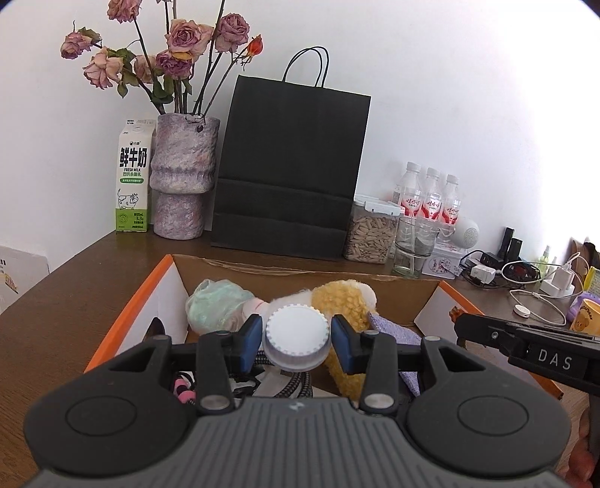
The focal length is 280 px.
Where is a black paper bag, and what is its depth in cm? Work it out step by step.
Location: (292, 144)
Endpoints: (221, 158), (356, 180)
Size in pixels = √((356 - 221)² + (180 - 158)²) = 137 px
Actual size ≈ 24.8 cm
Distance from the camera = focal length · actual size / size in pixels = 280 · 24.8 / 137 = 50.7 cm
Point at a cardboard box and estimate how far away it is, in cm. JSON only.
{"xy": [405, 302], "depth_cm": 33.0}
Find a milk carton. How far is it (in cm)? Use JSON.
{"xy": [136, 139], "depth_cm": 45.1}
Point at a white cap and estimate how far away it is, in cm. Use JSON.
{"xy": [296, 339], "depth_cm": 13.7}
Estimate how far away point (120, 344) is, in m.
0.142
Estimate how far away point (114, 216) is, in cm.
57.8
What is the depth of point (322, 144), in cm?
47.6
